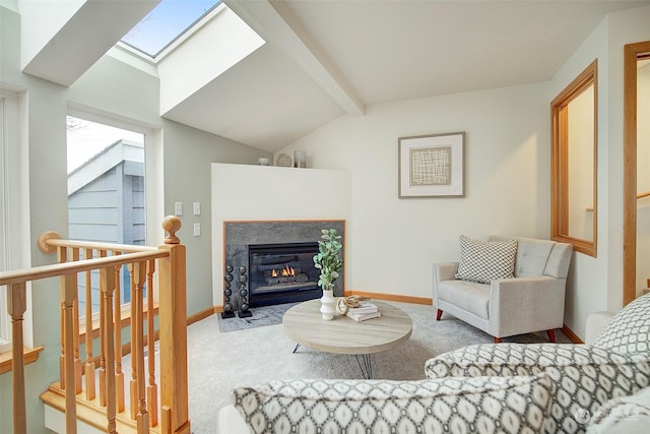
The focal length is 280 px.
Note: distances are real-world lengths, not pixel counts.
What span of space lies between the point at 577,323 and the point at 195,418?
2.98 meters

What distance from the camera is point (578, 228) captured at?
2.75m

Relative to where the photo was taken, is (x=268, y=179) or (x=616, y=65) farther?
(x=268, y=179)

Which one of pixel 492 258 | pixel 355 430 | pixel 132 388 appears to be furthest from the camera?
pixel 492 258

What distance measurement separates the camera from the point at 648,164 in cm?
261

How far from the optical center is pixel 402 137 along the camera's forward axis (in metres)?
3.51

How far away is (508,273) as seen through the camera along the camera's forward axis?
264 centimetres

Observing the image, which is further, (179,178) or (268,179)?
(268,179)

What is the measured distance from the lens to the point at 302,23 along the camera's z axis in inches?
80.9

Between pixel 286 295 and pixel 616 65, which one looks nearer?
pixel 616 65

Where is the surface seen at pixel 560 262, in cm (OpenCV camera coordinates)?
(195, 38, 234)

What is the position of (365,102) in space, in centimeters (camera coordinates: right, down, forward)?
(51, -146, 359)

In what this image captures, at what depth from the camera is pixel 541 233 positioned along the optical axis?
9.93 feet

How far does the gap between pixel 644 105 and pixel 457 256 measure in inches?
84.7

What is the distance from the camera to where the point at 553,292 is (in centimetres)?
232

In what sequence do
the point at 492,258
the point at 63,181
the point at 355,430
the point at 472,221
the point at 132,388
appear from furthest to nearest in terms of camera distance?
the point at 472,221 → the point at 492,258 → the point at 63,181 → the point at 132,388 → the point at 355,430

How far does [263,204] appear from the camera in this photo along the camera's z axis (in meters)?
3.33

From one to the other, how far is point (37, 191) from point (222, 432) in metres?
2.05

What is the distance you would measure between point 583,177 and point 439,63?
1754 millimetres

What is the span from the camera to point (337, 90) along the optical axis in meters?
2.93

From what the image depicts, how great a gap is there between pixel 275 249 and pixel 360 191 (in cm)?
132

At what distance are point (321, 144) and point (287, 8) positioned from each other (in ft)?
6.89

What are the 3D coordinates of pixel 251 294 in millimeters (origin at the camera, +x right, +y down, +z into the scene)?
(-855, 896, 3271)
